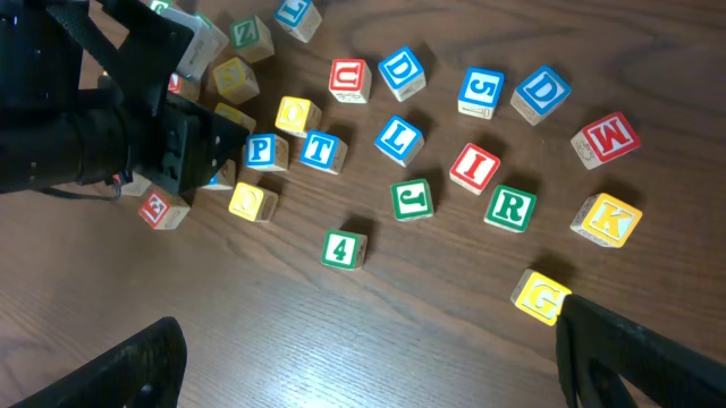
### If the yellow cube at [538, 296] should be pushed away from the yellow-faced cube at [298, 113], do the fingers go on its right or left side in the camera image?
left

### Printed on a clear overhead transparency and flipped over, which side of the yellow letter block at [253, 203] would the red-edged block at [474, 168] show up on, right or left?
left

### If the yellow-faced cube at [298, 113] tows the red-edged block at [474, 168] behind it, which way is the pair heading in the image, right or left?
left

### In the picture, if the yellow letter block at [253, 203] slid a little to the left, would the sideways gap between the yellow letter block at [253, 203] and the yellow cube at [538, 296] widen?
yes

